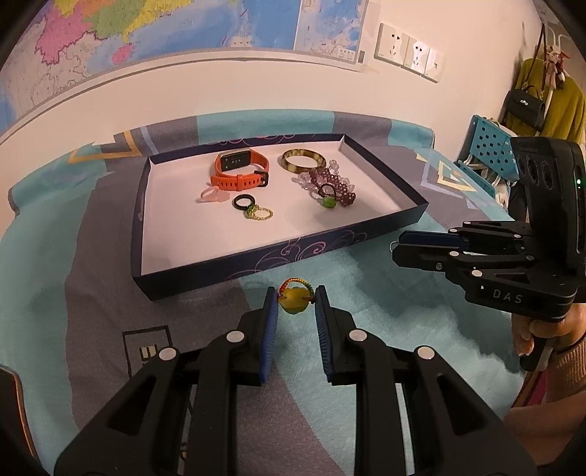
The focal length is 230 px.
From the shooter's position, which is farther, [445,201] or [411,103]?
[411,103]

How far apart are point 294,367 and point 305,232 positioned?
12.2 centimetres

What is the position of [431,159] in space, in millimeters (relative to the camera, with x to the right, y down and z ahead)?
(314, -176, 423)

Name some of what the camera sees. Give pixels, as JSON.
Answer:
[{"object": "orange watch", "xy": [240, 171]}, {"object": "gold bangle", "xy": [304, 160]}, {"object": "pink ring", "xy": [212, 194]}, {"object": "green bead ring", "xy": [259, 212]}, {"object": "yellow bead ring", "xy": [294, 299]}, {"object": "black ring", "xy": [243, 201]}]

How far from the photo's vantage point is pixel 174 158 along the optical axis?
246 mm

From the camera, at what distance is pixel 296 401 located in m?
0.113

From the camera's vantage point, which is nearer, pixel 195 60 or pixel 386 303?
pixel 386 303

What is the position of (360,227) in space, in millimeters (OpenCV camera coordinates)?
(59, -7, 193)

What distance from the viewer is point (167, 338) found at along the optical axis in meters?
0.126

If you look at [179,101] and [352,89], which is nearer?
[179,101]

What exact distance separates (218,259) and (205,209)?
91 mm

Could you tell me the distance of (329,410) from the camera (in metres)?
0.110

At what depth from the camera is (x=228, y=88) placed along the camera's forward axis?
0.294 meters

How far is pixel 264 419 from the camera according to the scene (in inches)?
4.00

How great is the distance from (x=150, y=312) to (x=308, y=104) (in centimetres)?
40.7

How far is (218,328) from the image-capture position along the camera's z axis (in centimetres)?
14.0

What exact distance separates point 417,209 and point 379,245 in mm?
64

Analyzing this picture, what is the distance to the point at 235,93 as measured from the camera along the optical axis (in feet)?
0.999
